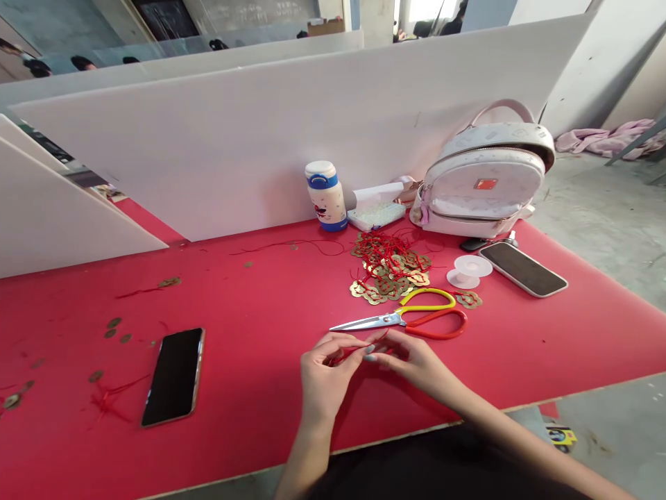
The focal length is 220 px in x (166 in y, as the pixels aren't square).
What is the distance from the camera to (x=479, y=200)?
15.97 inches

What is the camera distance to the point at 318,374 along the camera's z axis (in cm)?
26.9

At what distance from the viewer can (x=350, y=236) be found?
567mm

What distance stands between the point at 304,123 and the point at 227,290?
49.5cm

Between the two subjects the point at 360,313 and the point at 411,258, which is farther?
the point at 411,258

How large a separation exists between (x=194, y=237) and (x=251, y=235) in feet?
0.547

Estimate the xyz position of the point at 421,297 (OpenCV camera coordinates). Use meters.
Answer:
(0.168, 0.120, 0.408)

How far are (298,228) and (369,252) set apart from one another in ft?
0.747

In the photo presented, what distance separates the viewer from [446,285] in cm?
42.7

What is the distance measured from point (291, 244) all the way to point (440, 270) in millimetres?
364

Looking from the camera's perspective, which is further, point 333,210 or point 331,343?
point 333,210

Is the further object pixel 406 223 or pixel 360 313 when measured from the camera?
pixel 406 223

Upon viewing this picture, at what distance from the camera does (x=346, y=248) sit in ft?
1.756

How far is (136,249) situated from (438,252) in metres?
0.791

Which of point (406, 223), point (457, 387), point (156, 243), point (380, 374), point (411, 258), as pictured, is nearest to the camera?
point (457, 387)

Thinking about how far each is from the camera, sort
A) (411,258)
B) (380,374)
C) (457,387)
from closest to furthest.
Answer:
(457,387) < (380,374) < (411,258)

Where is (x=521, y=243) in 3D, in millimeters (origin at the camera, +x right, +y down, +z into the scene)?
(421, -20, 471)

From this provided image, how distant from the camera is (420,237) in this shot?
20.62 inches

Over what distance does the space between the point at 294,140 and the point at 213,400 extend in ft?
2.158

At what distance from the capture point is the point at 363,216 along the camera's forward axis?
537mm

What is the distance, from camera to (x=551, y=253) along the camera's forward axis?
441 mm

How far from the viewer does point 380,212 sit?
0.546 m

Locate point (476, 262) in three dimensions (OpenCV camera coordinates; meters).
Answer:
(0.259, 0.030, 0.384)
